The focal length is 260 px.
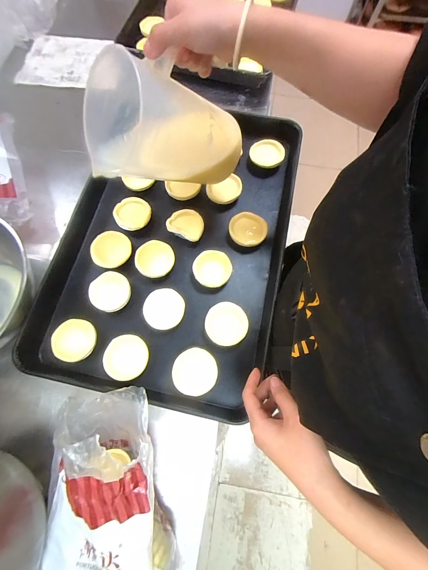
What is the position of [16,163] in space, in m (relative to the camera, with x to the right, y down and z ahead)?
(-0.392, -0.242, 0.518)

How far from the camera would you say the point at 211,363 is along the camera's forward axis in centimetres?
42.7

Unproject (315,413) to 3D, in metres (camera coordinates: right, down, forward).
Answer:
(0.077, 0.098, 0.199)

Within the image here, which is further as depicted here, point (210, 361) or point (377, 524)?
point (210, 361)

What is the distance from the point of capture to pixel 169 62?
305 millimetres

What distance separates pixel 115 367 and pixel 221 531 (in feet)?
3.65

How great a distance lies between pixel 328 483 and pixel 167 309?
12.54 inches

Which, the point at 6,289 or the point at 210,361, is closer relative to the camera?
the point at 210,361

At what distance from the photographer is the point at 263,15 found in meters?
0.26

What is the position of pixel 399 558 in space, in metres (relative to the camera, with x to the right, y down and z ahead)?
(0.150, 0.221, 0.211)

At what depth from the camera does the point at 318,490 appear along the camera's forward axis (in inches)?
9.17

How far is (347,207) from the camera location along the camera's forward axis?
0.18m

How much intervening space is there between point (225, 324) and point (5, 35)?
87.1 centimetres

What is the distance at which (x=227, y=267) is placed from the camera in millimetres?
476

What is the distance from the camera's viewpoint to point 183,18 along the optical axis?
0.863ft

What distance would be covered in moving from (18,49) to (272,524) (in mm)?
1740

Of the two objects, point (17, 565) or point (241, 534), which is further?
point (241, 534)

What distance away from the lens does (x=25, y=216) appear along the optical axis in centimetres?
48.2

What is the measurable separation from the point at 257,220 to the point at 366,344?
0.39 metres

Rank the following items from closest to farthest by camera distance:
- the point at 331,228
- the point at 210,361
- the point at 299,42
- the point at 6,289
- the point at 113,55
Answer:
the point at 331,228
the point at 299,42
the point at 113,55
the point at 210,361
the point at 6,289

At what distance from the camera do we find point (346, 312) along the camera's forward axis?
166mm

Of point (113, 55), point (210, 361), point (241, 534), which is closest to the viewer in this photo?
point (113, 55)

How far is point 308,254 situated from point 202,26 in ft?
0.85
